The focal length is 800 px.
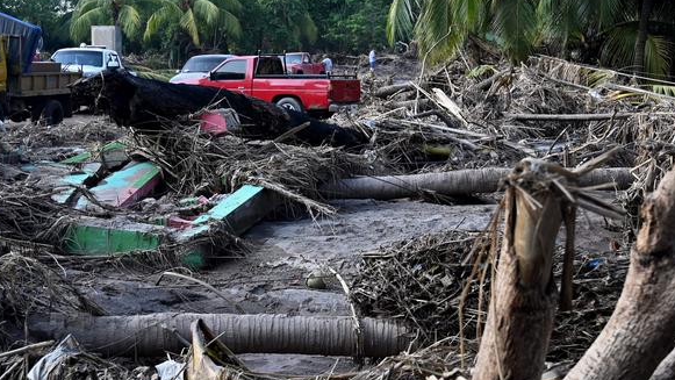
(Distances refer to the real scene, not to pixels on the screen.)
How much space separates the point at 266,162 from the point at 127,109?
174 centimetres

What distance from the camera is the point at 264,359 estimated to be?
527 centimetres

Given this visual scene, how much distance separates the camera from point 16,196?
763 centimetres

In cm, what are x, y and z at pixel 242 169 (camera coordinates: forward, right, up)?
(930, -111, 25)

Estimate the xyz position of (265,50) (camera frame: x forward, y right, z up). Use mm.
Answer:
(50138, -4572, 8849)

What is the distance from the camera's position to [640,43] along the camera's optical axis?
61.6ft

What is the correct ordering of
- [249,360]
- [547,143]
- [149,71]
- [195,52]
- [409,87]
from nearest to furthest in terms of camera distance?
[249,360] → [547,143] → [409,87] → [149,71] → [195,52]

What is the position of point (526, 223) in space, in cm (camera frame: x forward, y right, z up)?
(191, 45, -8)

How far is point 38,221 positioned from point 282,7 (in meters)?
41.3

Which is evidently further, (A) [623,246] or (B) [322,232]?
(B) [322,232]

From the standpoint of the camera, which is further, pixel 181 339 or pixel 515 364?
pixel 181 339

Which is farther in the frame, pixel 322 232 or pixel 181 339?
pixel 322 232

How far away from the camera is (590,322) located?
3.96 metres

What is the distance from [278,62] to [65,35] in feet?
98.5

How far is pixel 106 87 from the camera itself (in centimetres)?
903

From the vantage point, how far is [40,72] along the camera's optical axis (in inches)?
688

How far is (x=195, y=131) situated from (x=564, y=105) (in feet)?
23.1

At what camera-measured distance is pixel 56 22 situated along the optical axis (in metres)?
47.1

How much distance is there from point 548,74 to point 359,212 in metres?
7.44

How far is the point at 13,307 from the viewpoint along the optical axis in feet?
17.0

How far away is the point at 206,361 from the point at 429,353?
926mm

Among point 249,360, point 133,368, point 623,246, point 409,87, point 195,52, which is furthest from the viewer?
point 195,52

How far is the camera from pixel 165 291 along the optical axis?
6571 mm
